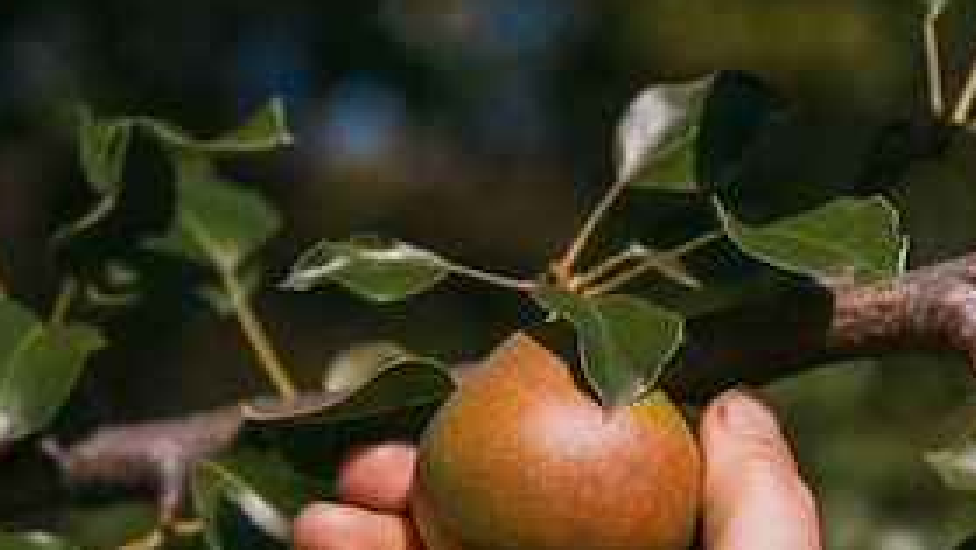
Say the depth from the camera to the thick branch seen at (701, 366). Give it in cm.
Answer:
Approximately 77.1 cm
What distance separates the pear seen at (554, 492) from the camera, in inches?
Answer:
Approximately 28.4 in
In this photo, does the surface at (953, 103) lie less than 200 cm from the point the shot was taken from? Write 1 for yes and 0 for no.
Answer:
1
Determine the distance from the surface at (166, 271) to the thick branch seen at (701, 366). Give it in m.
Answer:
Approximately 0.146 m
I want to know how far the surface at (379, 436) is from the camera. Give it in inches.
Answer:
Approximately 30.7 in
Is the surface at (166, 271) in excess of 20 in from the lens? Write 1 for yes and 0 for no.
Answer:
1
